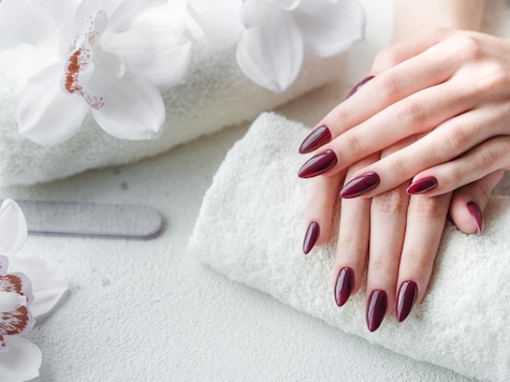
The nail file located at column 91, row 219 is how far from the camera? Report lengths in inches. 30.5in
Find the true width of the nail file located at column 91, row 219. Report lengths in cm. 2.1cm
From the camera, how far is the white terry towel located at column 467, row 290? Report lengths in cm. 67.2cm
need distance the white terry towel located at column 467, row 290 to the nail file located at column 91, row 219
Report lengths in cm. 24.7cm
